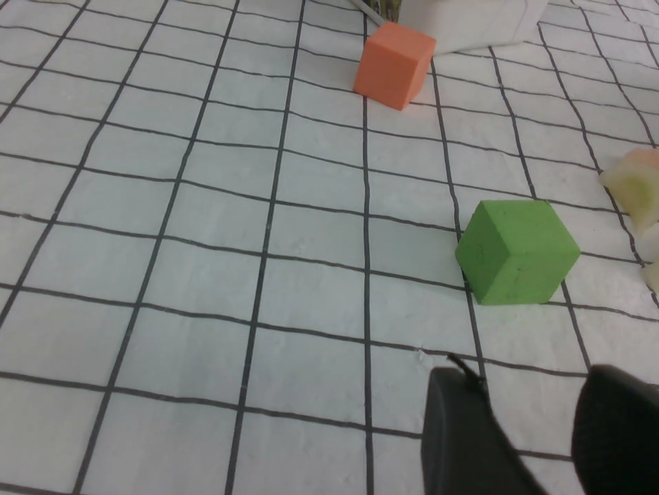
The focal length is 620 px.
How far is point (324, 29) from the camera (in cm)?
48.2
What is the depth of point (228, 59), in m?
0.426
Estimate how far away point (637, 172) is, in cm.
40.0
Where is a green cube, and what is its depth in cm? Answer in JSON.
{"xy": [518, 252], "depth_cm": 26.8}
